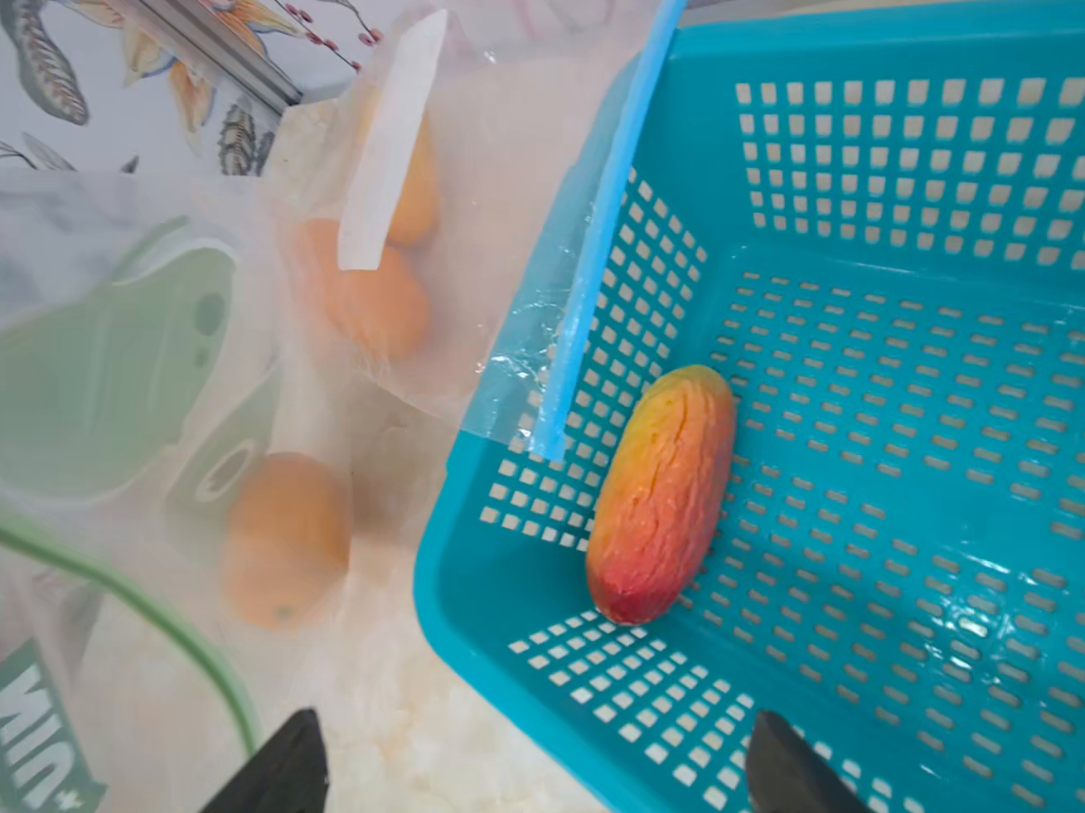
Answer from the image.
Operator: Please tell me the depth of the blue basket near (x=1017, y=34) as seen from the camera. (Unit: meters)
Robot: 0.171 m
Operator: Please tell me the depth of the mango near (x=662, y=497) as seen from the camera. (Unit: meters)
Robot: 0.246 m
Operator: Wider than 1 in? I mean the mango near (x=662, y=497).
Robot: Yes
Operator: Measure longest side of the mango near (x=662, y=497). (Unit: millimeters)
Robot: 118 mm
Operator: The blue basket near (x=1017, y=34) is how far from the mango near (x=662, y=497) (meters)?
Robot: 0.185 m
